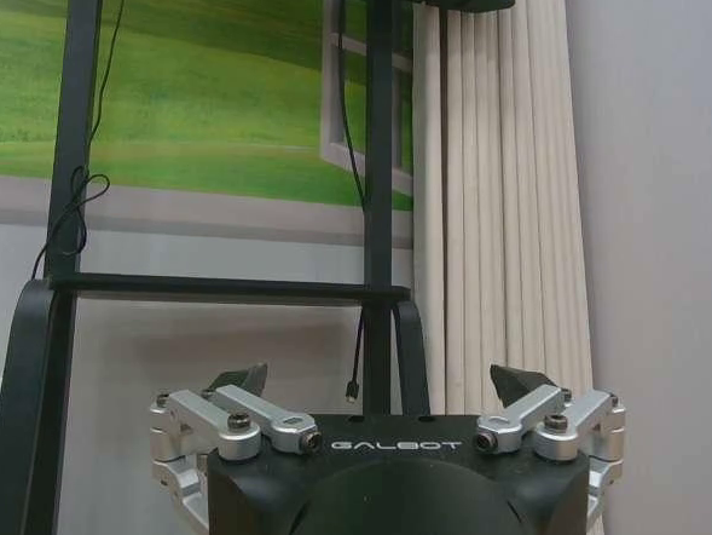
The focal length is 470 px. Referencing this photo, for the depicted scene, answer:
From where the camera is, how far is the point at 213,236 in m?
0.90

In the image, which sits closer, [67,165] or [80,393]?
[67,165]

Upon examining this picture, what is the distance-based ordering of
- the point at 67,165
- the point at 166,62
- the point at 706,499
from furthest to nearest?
1. the point at 166,62
2. the point at 706,499
3. the point at 67,165

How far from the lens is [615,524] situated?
92.9 centimetres

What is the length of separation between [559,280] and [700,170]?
307mm

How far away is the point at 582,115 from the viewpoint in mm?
1044

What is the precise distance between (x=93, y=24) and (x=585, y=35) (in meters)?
0.99

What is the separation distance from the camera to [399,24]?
1062mm

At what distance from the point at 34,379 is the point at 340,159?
2.188 feet

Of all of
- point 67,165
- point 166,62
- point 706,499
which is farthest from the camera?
point 166,62

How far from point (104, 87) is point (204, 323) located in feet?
1.55

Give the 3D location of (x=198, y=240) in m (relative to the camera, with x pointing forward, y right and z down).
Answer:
(0.889, -0.295, -0.051)

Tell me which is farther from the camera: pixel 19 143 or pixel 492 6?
pixel 492 6

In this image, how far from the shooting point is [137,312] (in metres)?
0.84

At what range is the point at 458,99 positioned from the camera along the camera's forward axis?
944 millimetres

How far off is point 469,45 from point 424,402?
718mm

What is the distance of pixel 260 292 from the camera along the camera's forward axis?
0.63 metres

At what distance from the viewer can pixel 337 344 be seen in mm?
954

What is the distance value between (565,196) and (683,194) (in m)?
0.21

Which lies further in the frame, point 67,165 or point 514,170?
point 514,170

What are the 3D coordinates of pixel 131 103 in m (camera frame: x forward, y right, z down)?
(0.876, -0.420, -0.306)

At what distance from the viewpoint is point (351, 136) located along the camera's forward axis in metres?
1.00

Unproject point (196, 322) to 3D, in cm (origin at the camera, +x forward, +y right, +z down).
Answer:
(87.2, -29.4, 10.1)
